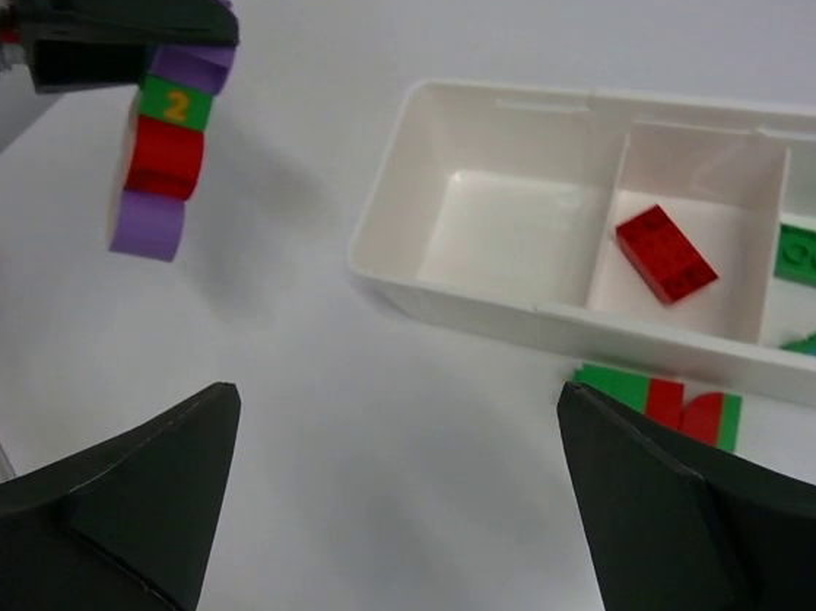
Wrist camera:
> teleop here, will the green brick located at (168, 101) fit between the pads at 3.7 centimetres open? Yes or no?
Yes
> closest to cam between the white tray located at (505, 188) and the green brick located at (168, 101)?
The green brick
